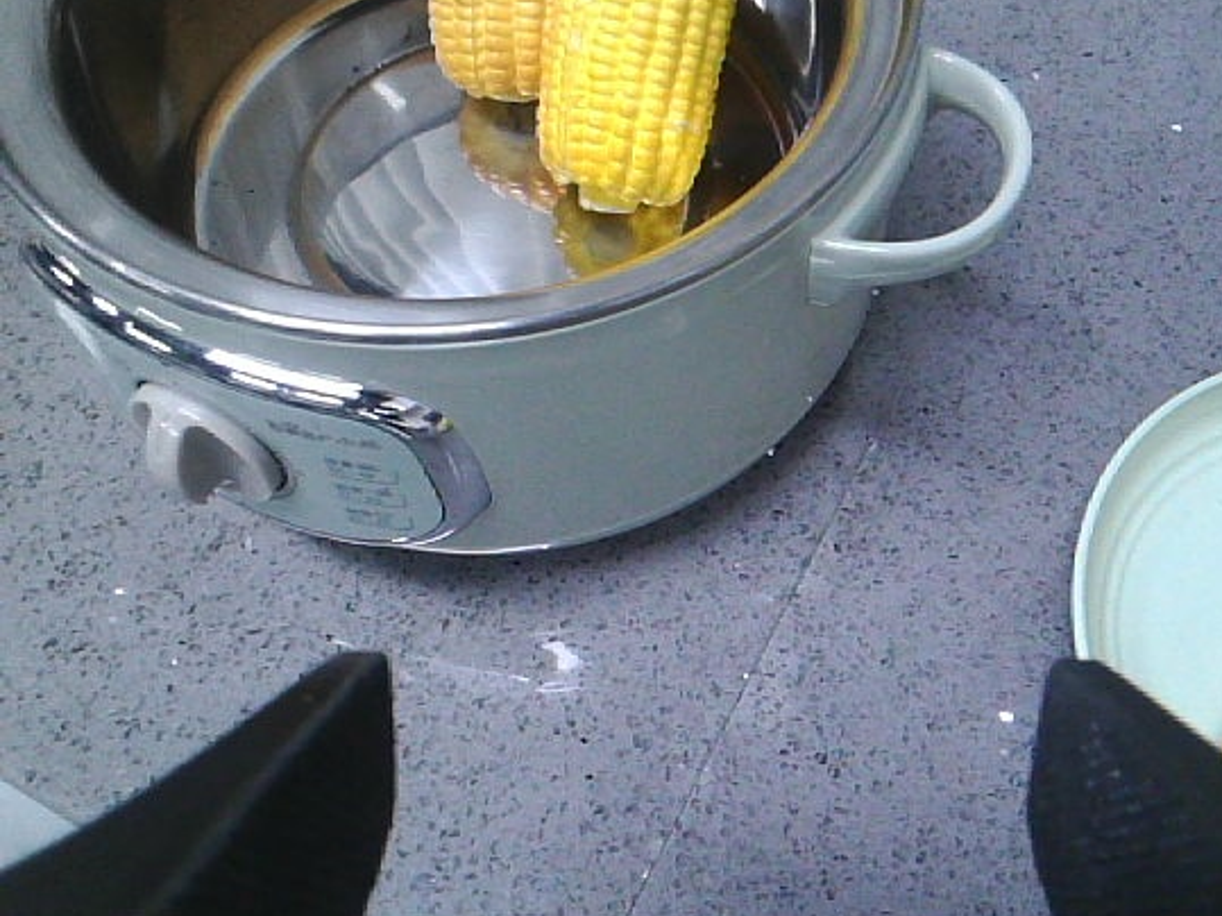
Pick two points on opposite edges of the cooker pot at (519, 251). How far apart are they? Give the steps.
Physical size ≈ 22.1 cm
Endpoints: (23, 251), (978, 251)
Size in pixels = 978 - 23 = 955 px
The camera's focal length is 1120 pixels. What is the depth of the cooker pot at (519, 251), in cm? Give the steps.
Distance from the camera = focal length · physical size / size in pixels = 1120 · 22.1 / 955 = 25.9 cm
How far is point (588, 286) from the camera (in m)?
0.244
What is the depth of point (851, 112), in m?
0.271
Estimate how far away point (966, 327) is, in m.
0.405
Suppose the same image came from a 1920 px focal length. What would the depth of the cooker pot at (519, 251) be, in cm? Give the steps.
Distance from the camera = focal length · physical size / size in pixels = 1920 · 22.1 / 955 = 44.4 cm
